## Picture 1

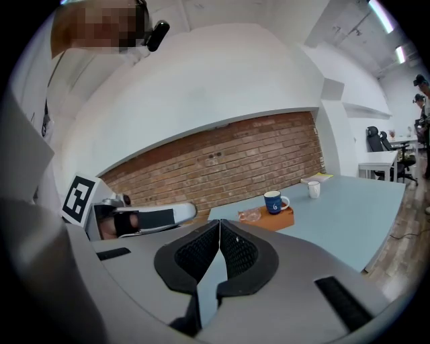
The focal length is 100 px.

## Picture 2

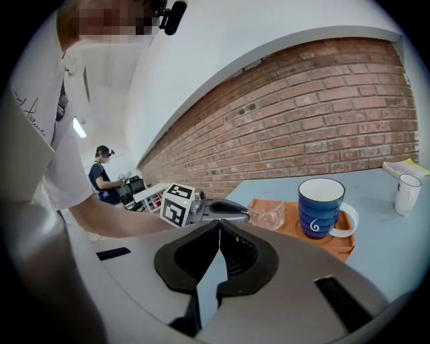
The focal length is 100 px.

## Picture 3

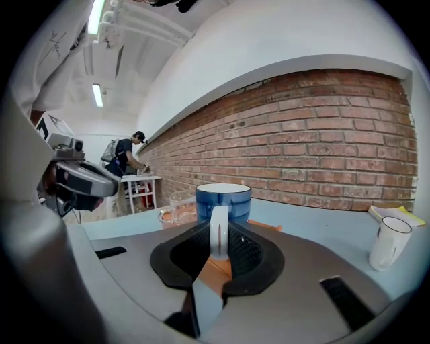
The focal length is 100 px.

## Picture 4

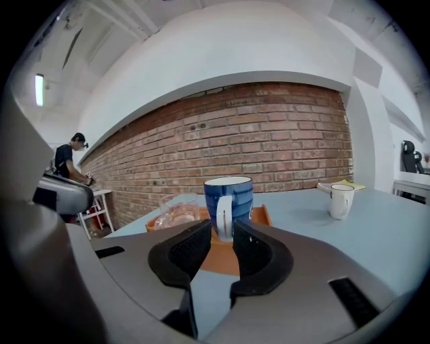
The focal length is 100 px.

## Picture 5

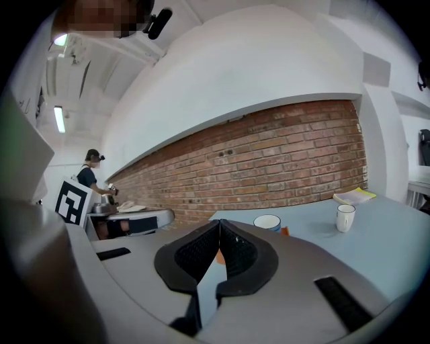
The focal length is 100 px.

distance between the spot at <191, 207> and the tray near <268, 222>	79.6 cm
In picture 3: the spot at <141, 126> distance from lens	215.7 cm
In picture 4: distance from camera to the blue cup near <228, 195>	13.1 cm
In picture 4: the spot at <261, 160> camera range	54.4 cm
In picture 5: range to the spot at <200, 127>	71.4 cm
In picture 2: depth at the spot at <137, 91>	110.4 cm
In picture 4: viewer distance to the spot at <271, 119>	51.1 cm
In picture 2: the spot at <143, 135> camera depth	135.8 cm
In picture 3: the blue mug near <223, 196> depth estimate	11.6 cm
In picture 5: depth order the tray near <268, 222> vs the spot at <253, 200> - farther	the spot at <253, 200>
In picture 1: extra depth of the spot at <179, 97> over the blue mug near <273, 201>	32.1 cm
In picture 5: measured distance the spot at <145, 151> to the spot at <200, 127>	72.5 cm
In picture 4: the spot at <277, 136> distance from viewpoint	51.2 cm
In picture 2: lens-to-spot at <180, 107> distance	66.9 cm
